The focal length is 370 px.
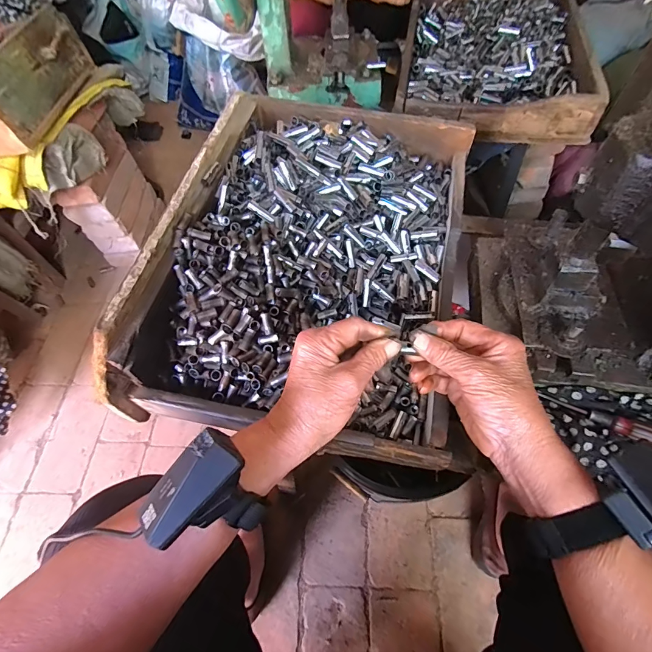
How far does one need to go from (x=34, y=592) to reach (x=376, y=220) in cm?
49.1

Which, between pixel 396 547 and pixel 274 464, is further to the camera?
pixel 396 547

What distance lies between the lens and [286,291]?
447mm

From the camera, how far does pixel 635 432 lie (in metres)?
0.388

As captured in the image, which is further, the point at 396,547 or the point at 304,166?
the point at 396,547

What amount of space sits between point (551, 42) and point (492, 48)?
11.3cm

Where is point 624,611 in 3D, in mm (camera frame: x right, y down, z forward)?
(175, 167, 218)

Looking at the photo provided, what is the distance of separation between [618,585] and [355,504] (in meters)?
0.566

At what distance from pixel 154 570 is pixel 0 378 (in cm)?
75.1

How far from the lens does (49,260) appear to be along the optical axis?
104.8 cm

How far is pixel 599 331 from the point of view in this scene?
0.423m

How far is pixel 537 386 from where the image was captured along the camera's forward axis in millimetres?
441

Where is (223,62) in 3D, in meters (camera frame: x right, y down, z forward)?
(-0.343, -0.883, 1.249)

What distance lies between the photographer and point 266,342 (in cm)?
41.9

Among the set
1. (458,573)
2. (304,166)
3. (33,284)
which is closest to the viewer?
(304,166)

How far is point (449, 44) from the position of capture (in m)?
0.755

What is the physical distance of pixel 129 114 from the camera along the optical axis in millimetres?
969

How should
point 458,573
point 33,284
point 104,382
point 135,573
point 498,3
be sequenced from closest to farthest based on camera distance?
point 135,573
point 104,382
point 458,573
point 498,3
point 33,284

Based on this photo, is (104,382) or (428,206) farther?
(428,206)

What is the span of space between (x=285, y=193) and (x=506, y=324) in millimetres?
323

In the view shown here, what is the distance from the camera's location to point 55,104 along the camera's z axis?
76.0 cm

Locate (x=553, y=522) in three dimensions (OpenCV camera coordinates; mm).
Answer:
(156, 135, 256)

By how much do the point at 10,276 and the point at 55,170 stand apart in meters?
0.323
